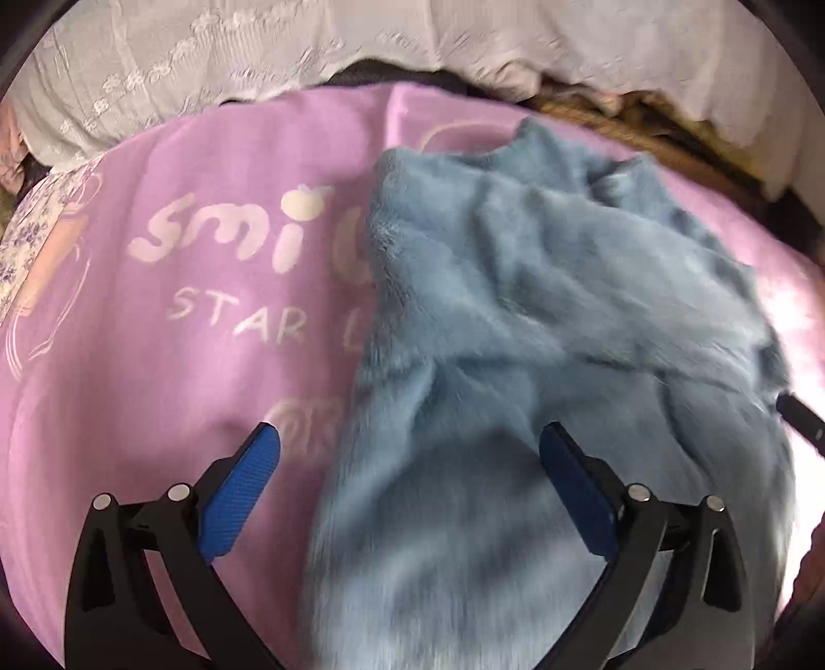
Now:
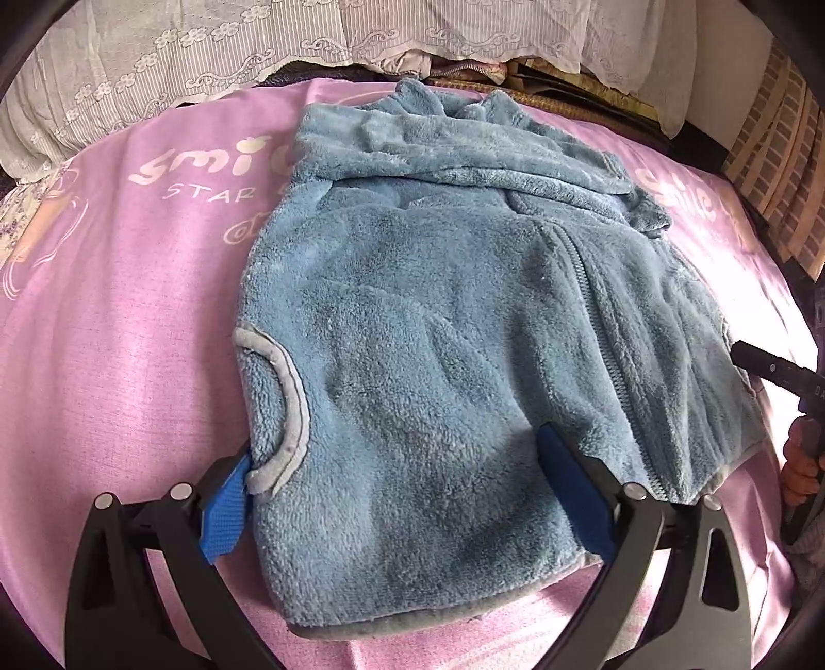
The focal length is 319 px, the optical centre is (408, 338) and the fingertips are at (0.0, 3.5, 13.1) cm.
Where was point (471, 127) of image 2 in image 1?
[628, 235]
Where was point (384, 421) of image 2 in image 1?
out of view
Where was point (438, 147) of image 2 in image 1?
[595, 287]
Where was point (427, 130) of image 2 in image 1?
[572, 234]
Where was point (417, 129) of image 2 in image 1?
[560, 232]
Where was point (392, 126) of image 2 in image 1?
[523, 216]
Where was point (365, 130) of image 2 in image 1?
[485, 223]
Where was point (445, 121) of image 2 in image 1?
[596, 217]
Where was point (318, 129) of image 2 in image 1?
[411, 212]
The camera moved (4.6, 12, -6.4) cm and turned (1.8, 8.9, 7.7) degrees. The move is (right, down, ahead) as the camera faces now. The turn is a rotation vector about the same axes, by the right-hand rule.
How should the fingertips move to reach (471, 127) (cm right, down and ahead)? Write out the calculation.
In image 1: (628, 235)
Lens distortion: too large to triangulate
Depth ≈ 25.0 cm
Right of the camera ≈ 5.9 cm
Down from the camera ≈ -20.0 cm
Offset = (right, down, depth) − fingertips = (5.9, -20.0, 25.0) − (0.0, 3.5, 13.1) = (5.9, -23.5, 11.9) cm
Between the fingers? no
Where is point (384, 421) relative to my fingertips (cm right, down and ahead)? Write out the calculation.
In image 1: out of view, so can't triangulate
Depth ≈ 10.7 cm
Right of the camera = (x − centre x) × depth / focal length = (384 − 408) × 10.7 / 319 = -0.8 cm
Down from the camera = (y − centre y) × depth / focal length = (421 − 338) × 10.7 / 319 = 2.8 cm
Offset = (right, down, depth) − fingertips = (-0.8, 2.8, 10.7) − (0.0, 3.5, 13.1) = (-0.8, -0.7, -2.4) cm
Between the fingers? maybe
